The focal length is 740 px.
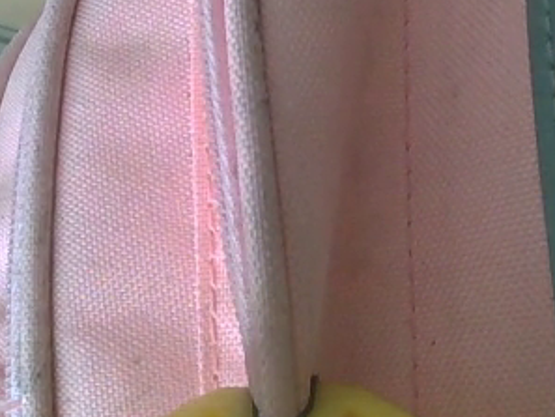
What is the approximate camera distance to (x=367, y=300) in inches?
4.15

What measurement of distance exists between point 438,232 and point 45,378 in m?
0.06

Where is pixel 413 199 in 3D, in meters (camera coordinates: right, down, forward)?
(0.020, -0.001, 0.107)

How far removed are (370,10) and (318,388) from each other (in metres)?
0.06

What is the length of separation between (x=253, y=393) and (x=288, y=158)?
0.03m

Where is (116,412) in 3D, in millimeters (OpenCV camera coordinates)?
(-24, 30, 113)

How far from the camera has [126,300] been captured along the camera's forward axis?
116mm

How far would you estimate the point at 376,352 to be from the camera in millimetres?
104

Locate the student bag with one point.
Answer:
(415, 75)

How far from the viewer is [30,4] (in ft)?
2.52

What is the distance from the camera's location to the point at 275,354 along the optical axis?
0.294ft

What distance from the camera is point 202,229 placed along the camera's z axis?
0.12m

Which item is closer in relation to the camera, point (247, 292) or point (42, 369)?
point (247, 292)

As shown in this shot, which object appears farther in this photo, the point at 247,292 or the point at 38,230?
the point at 38,230

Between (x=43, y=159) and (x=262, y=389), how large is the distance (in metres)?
0.06

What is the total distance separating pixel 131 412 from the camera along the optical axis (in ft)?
0.37

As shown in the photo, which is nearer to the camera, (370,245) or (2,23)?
(370,245)

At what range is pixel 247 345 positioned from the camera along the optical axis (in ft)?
0.30
